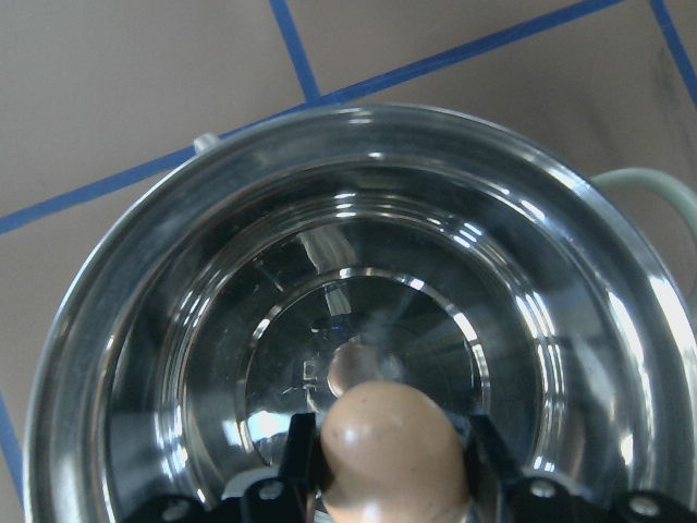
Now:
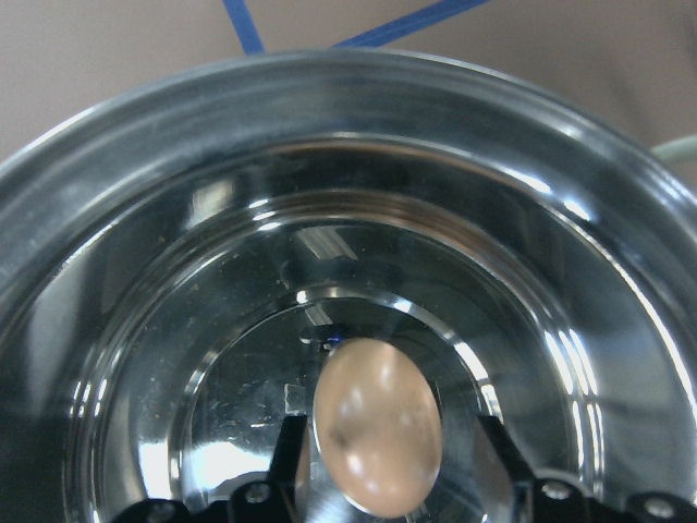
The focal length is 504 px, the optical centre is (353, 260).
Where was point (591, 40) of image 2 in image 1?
[575, 83]
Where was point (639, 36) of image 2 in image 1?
[613, 81]
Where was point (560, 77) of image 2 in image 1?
[548, 112]
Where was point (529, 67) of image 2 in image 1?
[525, 102]
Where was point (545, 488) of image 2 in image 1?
on the gripper
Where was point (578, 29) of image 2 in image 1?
[565, 74]
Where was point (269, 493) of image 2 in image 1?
on the gripper
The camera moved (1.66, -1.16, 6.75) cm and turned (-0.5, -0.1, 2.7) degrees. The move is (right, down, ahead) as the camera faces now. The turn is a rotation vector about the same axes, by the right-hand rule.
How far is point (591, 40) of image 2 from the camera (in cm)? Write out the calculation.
In image 1: (575, 83)
Lens distortion: small
Corrected for the turn = (575, 83) rotated by (0.5, 0.1, -2.7) degrees = (568, 68)
Shift in y = 68 - 40 = 28 px
Pixels from centre = 68 - 260 = -192 px
Depth = (focal length * move down - pixels from centre * move ahead) / shift = (504 * (-1.16) - (-192) * 6.75) / 28 = (-584.64 - (-1296)) / 28 = 711.36 / 28 = 25.4 cm
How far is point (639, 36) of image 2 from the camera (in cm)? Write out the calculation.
In image 1: (613, 81)
Lens distortion: small
Corrected for the turn = (613, 81) rotated by (0.5, 0.1, -2.7) degrees = (606, 64)
Shift in x = 606 - 639 = -33 px
Pixels from centre = 606 - 353 = 253 px
Depth = (focal length * move right - pixels from centre * move ahead) / shift = (504 * 1.66 - 253 * 6.75) / (-33) = (836.64 - 1707.75) / (-33) = -871.11 / (-33) = 26.4 cm
